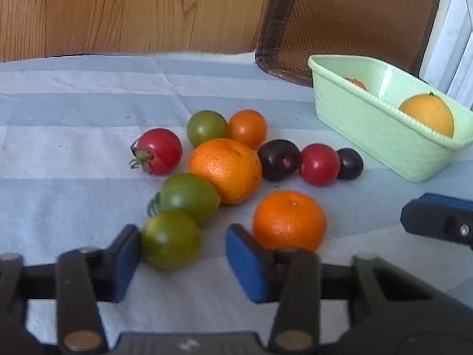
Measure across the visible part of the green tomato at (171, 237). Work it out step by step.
True size ≈ 2.6 cm
Opposite edges: (171, 209), (171, 269)
Size in pixels = 269 - 209 = 60 px
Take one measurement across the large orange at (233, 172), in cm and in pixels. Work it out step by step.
True size ≈ 3.9 cm
Opposite edges: (202, 143), (253, 191)
Size in pixels = √((253 - 202)² + (191 - 143)²) = 70 px
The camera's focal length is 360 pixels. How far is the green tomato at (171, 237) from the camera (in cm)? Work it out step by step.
Depth = focal length × true size / size in pixels = 360 × 2.6 / 60 = 15.6 cm
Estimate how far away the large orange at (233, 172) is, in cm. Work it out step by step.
Depth = focal length × true size / size in pixels = 360 × 3.9 / 70 = 20.1 cm
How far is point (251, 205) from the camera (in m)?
0.210
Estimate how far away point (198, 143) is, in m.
0.243
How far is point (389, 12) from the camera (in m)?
0.485
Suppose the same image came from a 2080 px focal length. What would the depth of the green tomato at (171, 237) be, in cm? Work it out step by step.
Depth = focal length × true size / size in pixels = 2080 × 2.6 / 60 = 90.1 cm
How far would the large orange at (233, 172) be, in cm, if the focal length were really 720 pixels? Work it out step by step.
Depth = focal length × true size / size in pixels = 720 × 3.9 / 70 = 40.1 cm
